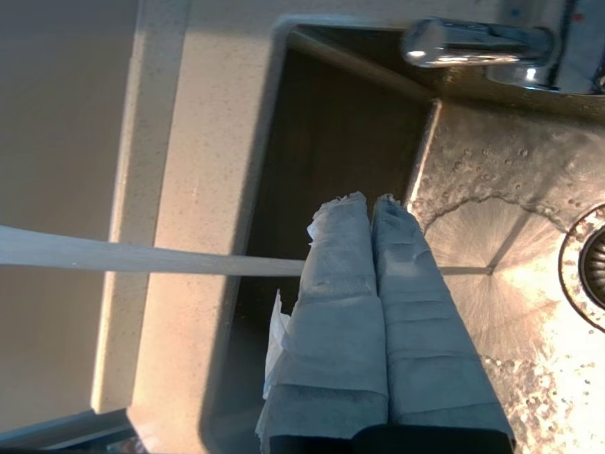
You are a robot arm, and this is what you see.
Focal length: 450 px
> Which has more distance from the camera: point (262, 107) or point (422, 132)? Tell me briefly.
Farther: point (422, 132)
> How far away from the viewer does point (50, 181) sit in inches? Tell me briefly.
18.8 inches or so.
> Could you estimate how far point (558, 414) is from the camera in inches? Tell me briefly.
The depth is 16.0 inches.
